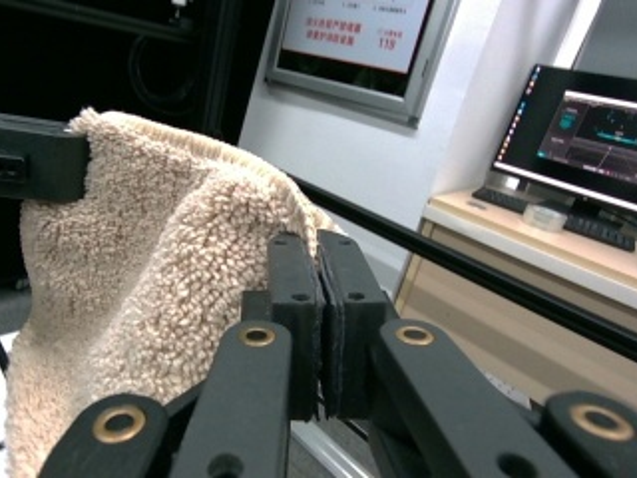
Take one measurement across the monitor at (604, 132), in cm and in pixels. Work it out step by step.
True size ≈ 36.4 cm
Edge pixels: (590, 203), (616, 78)
Apparent size = √((616 − 590)² + (203 − 78)²) = 128 px
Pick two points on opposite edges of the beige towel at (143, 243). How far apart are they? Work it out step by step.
True size ≈ 12.5 cm
Edge pixels: (8, 395), (229, 147)
Apparent size = √((229 − 8)² + (395 − 147)²) = 332 px
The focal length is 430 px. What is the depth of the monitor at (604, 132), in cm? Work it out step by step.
Distance from the camera = focal length × true size / apparent size = 430 × 36.4 / 128 = 122.3 cm
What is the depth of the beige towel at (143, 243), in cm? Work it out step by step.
Distance from the camera = focal length × true size / apparent size = 430 × 12.5 / 332 = 16.2 cm
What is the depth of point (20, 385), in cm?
16.3
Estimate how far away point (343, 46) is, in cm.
136.1
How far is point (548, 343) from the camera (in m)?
1.122
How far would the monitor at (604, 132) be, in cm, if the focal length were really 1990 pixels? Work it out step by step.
Distance from the camera = focal length × true size / apparent size = 1990 × 36.4 / 128 = 565.9 cm
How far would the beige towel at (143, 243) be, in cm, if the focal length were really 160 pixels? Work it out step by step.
Distance from the camera = focal length × true size / apparent size = 160 × 12.5 / 332 = 6.0 cm
